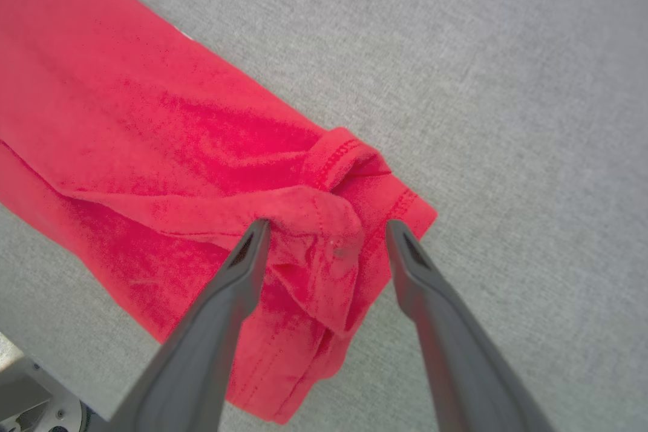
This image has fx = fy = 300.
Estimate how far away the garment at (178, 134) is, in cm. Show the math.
True size ≈ 12.0 cm
Edge pixels: (76, 254), (235, 69)
Size in pixels = √((235 - 76)² + (254 - 69)²) = 244 px
Distance from the camera = focal length · true size / size in pixels = 300 · 12.0 / 244 = 14.8 cm
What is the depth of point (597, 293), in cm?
14.3
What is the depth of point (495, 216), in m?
0.15
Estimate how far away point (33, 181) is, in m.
0.14
